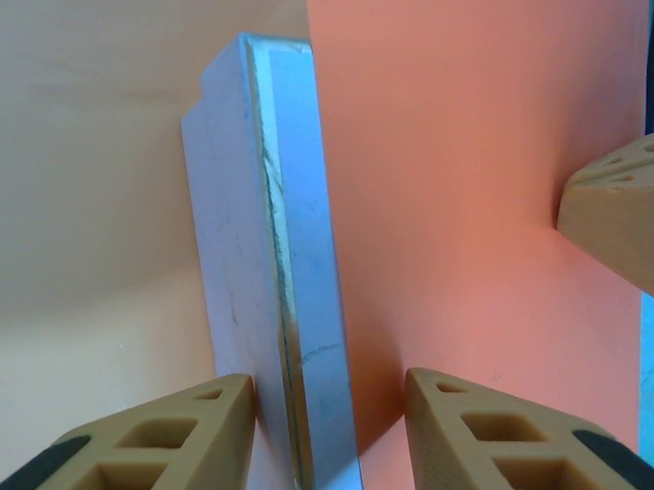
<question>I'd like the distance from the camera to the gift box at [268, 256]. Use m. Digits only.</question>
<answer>0.071</answer>
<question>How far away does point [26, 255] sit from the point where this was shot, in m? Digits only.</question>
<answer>0.111</answer>
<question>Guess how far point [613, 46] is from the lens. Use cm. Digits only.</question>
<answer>12.9</answer>
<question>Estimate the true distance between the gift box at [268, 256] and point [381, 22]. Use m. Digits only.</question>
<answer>0.054</answer>
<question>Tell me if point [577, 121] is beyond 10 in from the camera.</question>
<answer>No.</answer>
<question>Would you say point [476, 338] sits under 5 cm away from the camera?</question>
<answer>No.</answer>
